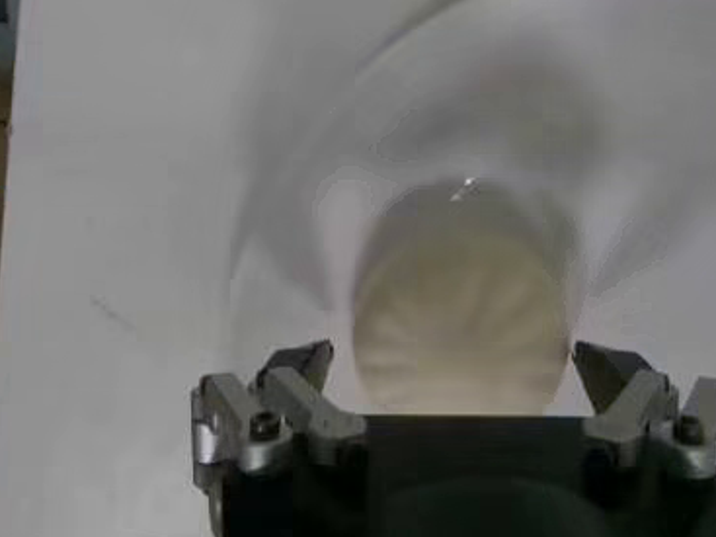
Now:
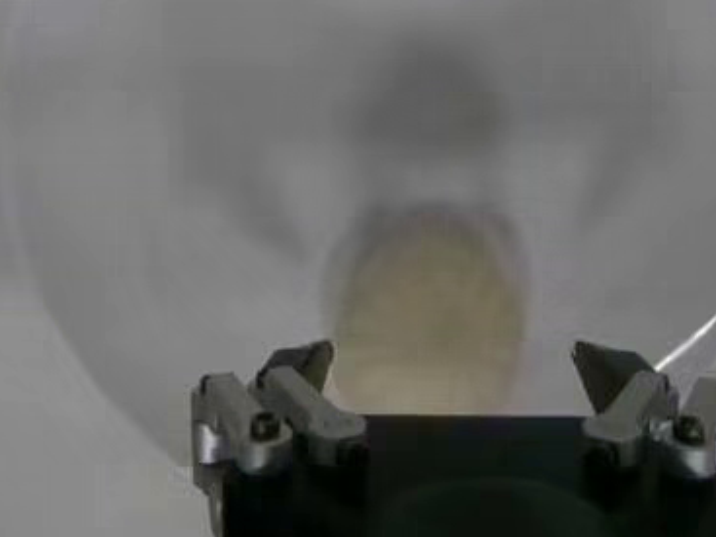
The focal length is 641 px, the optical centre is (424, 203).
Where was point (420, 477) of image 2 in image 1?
on the gripper
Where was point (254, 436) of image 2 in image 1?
on the gripper
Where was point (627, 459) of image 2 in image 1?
on the gripper
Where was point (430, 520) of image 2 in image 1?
on the gripper
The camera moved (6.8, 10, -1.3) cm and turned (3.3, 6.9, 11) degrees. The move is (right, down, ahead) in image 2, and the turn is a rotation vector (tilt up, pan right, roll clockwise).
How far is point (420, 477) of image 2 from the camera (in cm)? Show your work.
Same point in image 1: it moves with the camera, so can't triangulate
Estimated depth ~ 14.3 cm
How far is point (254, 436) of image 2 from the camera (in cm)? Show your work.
Same point in image 1: it moves with the camera, so can't triangulate
Estimated depth ~ 14.4 cm
